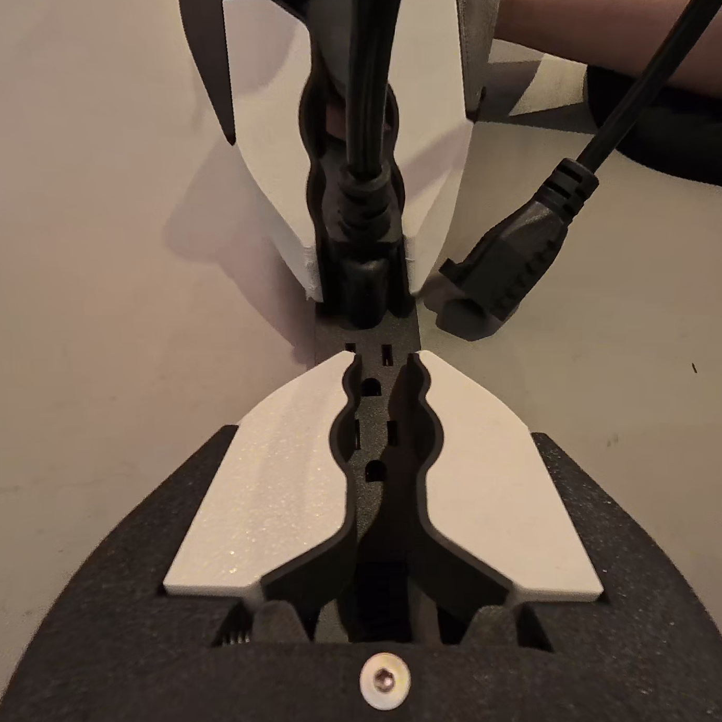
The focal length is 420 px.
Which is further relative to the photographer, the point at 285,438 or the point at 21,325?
the point at 21,325

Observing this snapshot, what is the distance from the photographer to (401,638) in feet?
0.422

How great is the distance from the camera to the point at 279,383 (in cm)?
16.9

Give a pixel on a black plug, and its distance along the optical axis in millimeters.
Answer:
[358,275], 136 millimeters

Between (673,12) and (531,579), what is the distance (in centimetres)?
27.8

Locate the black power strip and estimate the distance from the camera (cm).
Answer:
(372,427), 13.5 cm

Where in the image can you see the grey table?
(52, 319)

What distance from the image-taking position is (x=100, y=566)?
66 millimetres

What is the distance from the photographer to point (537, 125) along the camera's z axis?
25.2 cm

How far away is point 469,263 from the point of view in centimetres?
16.7

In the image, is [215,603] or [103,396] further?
[103,396]

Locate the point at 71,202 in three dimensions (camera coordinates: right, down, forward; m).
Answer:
(-0.129, -0.070, 0.205)

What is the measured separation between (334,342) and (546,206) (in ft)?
0.309

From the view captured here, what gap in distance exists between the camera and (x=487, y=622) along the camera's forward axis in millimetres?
55

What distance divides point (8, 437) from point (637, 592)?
191mm

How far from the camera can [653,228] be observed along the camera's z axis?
0.219m

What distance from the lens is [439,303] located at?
191 millimetres

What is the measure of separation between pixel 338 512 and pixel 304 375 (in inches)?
1.89

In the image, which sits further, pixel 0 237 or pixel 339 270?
pixel 0 237

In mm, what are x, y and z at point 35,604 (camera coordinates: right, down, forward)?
(-99, 76, 132)
